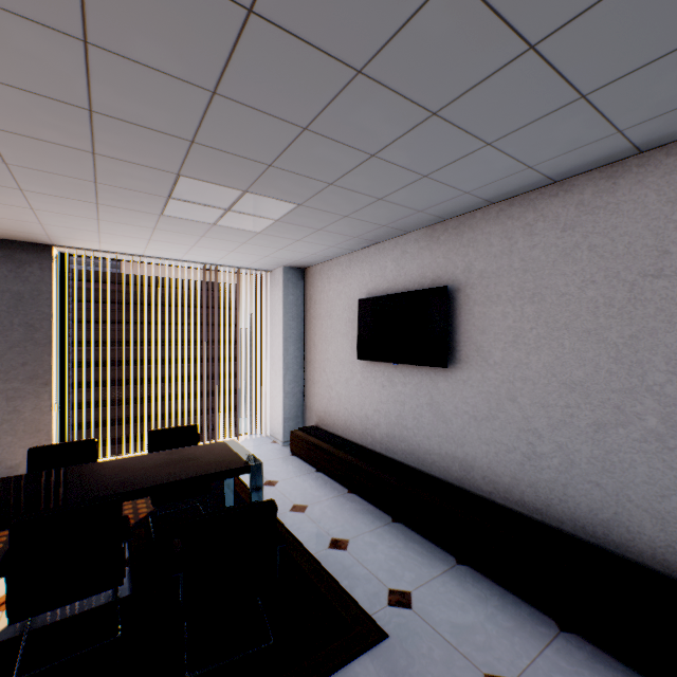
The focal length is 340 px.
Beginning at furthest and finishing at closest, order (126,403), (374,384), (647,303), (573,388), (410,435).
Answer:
(126,403) → (374,384) → (410,435) → (573,388) → (647,303)

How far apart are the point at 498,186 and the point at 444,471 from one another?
8.74ft

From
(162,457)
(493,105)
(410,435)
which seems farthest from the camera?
(410,435)

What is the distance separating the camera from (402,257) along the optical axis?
393 centimetres

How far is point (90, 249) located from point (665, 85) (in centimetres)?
573

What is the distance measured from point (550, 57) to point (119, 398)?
6279cm

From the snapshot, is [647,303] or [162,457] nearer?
[647,303]

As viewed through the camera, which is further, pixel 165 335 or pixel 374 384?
pixel 165 335

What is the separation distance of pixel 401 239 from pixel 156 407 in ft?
201

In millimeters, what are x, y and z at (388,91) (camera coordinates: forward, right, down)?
(1632, 242, -1191)

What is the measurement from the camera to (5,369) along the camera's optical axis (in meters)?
4.13

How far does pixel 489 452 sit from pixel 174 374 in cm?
6136

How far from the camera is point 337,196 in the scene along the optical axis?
2844 mm

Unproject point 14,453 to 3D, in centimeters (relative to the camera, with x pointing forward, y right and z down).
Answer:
(418, -400, 142)

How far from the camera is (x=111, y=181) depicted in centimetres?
258

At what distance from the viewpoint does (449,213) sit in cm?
322

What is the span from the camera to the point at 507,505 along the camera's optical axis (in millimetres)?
2902

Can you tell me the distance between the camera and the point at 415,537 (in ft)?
10.1

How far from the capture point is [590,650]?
197 cm

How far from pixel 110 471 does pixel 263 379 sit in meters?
3.70

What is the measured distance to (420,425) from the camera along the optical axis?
12.2ft

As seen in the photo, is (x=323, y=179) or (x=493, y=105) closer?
(x=493, y=105)

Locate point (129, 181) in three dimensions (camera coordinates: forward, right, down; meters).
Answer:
(2.58, -1.59, -1.20)
